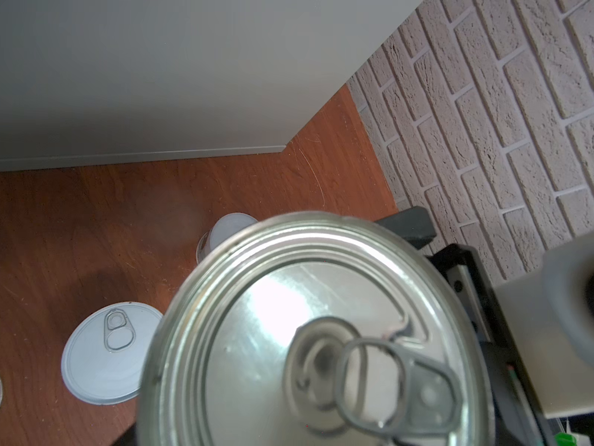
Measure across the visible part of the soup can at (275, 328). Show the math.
True span ~ 8.6 cm
Edges: (157, 328), (472, 328)
Span in pixels = 472 - 157 = 315 px
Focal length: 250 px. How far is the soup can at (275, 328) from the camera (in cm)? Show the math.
Depth = focal length * true span / span in pixels = 250 * 8.6 / 315 = 6.8 cm
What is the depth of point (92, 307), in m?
0.254
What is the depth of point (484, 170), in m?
0.555
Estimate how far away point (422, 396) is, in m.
0.063
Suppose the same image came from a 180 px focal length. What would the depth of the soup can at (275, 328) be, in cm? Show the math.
Depth = focal length * true span / span in pixels = 180 * 8.6 / 315 = 4.9 cm
